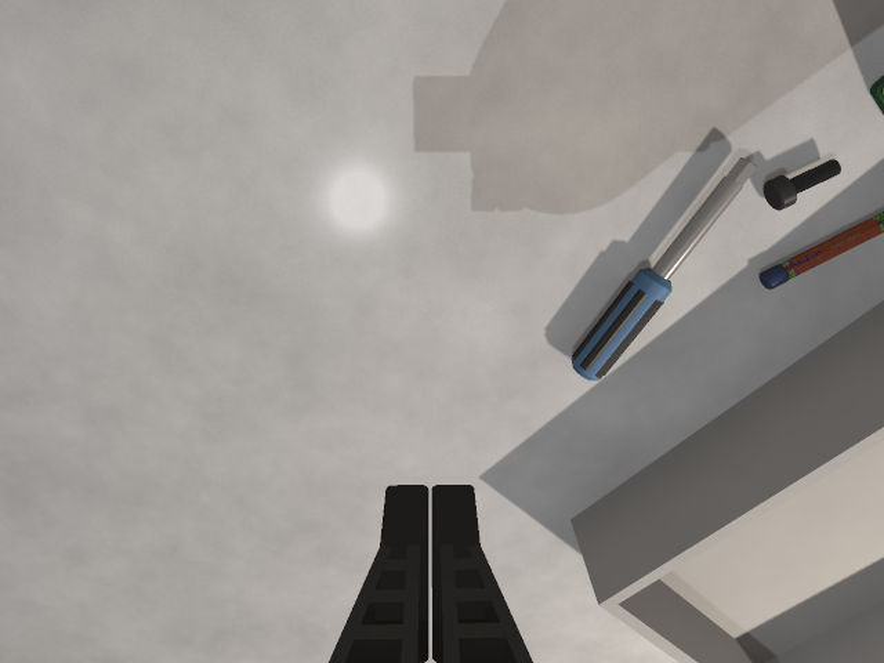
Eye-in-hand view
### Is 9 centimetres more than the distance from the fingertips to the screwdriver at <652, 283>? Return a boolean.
False

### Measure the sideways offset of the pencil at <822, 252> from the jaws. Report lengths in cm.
Right 19.4 centimetres

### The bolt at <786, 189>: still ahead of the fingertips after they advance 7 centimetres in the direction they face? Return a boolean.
True

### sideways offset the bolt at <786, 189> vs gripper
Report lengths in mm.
Right 163 millimetres

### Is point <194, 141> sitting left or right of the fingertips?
Left

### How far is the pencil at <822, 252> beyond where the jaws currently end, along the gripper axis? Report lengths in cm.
Around 15.4 centimetres

